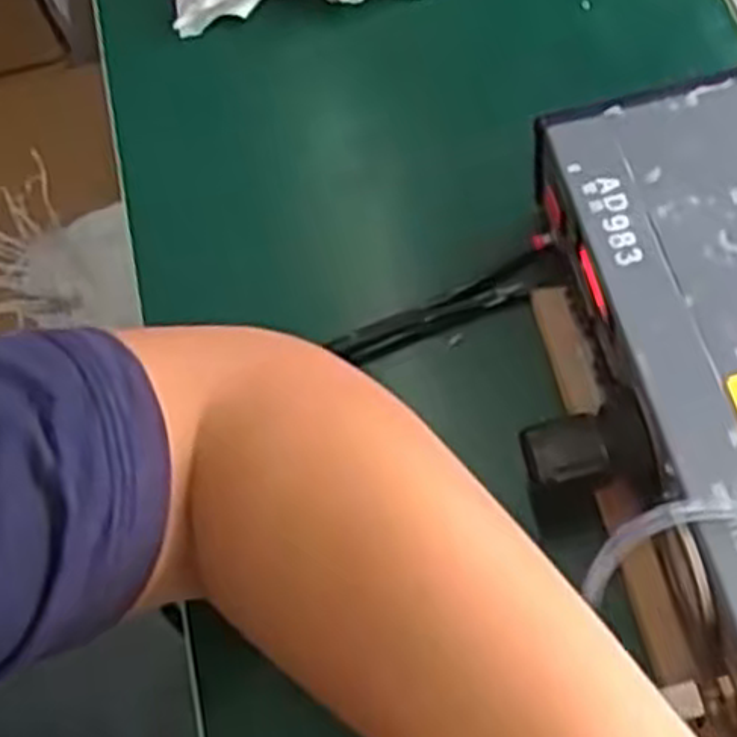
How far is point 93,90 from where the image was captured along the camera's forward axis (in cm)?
103.7

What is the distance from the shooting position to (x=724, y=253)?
0.371 meters

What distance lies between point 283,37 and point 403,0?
0.062 m

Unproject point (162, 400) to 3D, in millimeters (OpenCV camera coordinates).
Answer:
(-63, 9, 337)

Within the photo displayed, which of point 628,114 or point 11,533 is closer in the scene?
point 11,533

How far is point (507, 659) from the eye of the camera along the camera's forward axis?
282mm

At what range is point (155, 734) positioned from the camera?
0.526 m

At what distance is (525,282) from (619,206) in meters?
0.066

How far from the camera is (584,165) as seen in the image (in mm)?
391

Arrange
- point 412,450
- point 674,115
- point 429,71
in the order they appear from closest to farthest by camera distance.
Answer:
1. point 412,450
2. point 674,115
3. point 429,71

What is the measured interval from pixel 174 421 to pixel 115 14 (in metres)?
0.274

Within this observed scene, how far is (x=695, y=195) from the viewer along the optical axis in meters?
0.380

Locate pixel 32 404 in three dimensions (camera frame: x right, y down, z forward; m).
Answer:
(-0.094, 0.009, 0.311)

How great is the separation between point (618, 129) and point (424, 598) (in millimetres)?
200

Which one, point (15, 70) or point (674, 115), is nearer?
point (674, 115)

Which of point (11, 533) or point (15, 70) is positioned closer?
point (11, 533)

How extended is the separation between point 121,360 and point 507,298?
172 millimetres

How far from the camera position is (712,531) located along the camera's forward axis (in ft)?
1.087

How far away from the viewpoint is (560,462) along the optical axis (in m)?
0.370

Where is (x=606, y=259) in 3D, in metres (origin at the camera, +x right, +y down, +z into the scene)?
(0.085, -0.039, 0.378)

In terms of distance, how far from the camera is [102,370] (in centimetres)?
32.9

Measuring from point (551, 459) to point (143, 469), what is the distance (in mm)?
137

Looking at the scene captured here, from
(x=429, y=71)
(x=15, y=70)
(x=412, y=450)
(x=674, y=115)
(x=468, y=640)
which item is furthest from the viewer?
(x=15, y=70)
